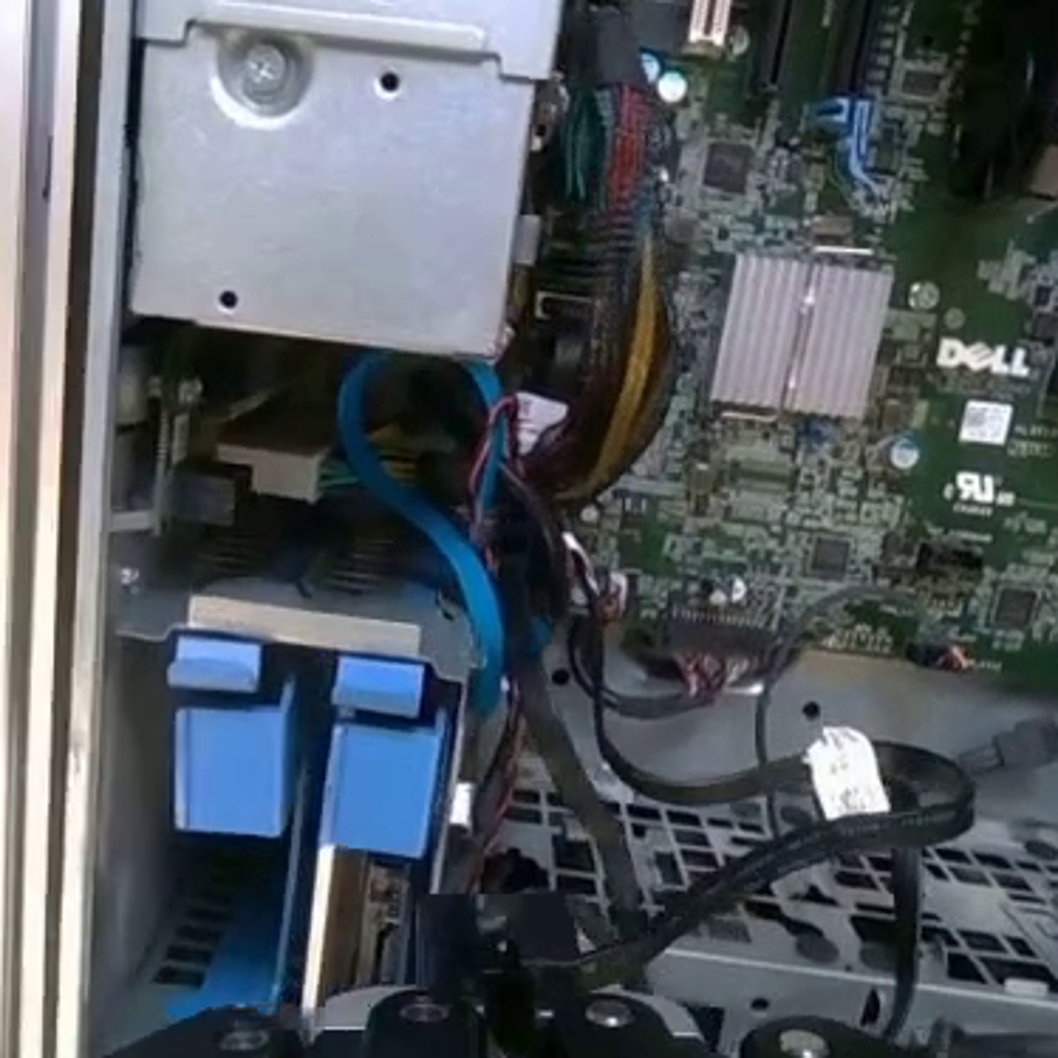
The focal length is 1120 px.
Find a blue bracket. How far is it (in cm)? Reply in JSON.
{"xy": [383, 773], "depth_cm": 21.5}
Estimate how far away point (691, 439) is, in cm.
32.8
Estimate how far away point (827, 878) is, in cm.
33.0
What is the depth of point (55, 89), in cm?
34.1
